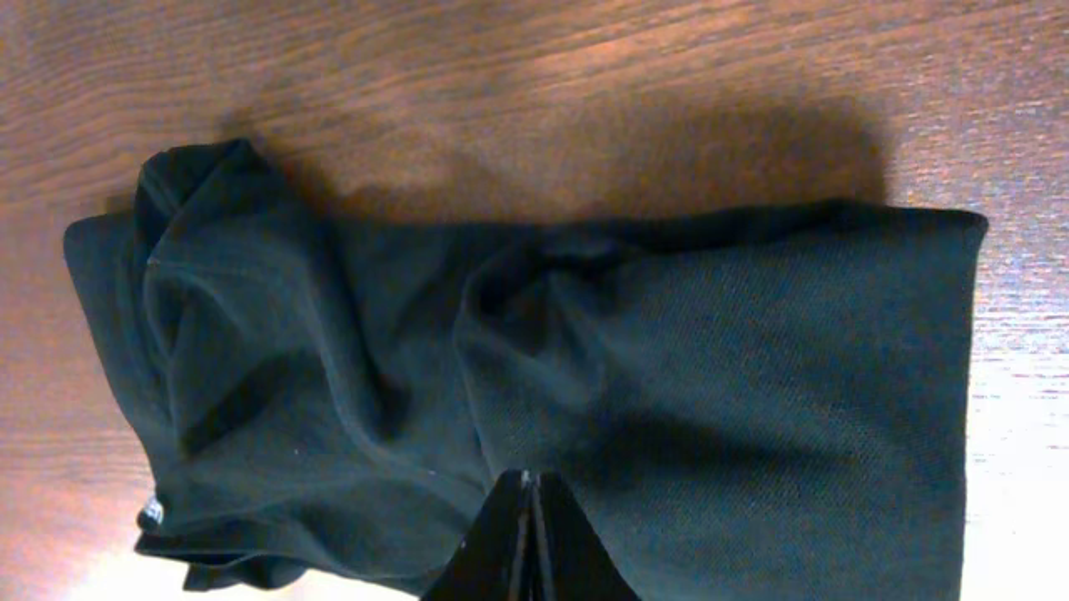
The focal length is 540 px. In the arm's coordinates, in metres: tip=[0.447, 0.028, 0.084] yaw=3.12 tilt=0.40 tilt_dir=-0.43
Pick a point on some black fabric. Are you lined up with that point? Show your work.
Black fabric: at (707, 361)
Spot straight below the gripper: (598, 389)
Error right in the picture ~ 0.025 m
Error up in the picture ~ 0.011 m
Picture right, in the arm's axes = (cos(yaw), sin(yaw)) = (cos(3.12), sin(3.12)) = (-1.000, 0.022)
Picture up, in the arm's axes = (-sin(yaw), cos(yaw)) = (-0.022, -1.000)
Move = error right * picture right + error up * picture up = 0.025 * (-1.000, 0.022) + 0.011 * (-0.022, -1.000) = (-0.025, -0.010) m
New position = tip + move = (0.447, 0.028) + (-0.025, -0.010) = (0.422, 0.018) m
Distance to move = sqrt((-0.025)**2 + (-0.010)**2) = 0.027 m
Lined up (within 0.02 m)? 0.027 >= 0.02, so no
